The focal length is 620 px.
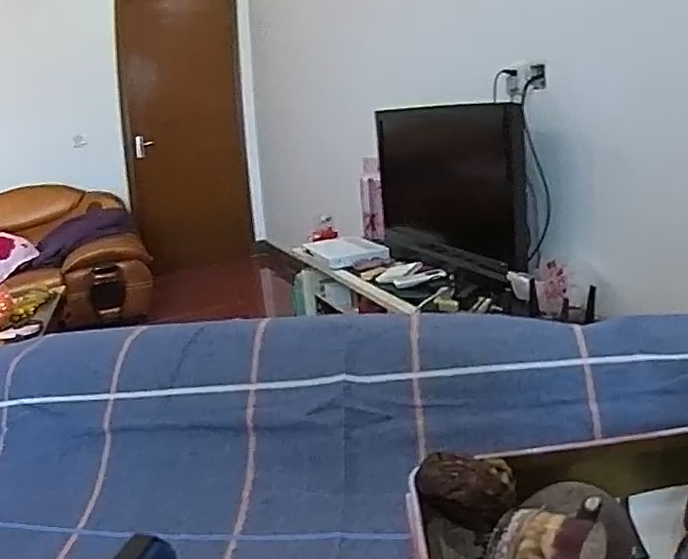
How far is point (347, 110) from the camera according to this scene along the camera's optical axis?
277.5cm

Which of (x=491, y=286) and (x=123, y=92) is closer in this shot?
(x=491, y=286)

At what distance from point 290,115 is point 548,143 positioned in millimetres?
2265

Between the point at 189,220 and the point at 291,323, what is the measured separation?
4133 millimetres

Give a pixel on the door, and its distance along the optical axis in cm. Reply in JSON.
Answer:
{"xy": [187, 122], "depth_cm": 419.4}

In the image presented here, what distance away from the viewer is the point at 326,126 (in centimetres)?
303.1

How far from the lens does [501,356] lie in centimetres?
31.3

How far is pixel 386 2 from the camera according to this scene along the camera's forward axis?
2.287 meters

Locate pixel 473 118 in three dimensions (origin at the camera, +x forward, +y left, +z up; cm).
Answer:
(160.4, -34.0, 44.4)

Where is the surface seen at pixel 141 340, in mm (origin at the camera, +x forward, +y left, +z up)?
(370, 128, -35)

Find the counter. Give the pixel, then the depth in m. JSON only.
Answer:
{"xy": [267, 482], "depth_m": 0.295}

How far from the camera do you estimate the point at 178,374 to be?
34.3 cm

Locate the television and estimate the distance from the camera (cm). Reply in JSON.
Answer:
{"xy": [452, 182], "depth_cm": 175.9}

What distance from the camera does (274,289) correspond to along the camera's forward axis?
143.18 inches

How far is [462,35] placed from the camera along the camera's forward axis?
1.857 meters

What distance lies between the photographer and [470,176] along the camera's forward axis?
65.87 inches

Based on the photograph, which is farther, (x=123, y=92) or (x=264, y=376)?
(x=123, y=92)

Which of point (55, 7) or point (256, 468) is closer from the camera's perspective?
point (256, 468)

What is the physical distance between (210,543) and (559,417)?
0.183 metres

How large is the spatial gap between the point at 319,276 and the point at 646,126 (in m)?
1.408
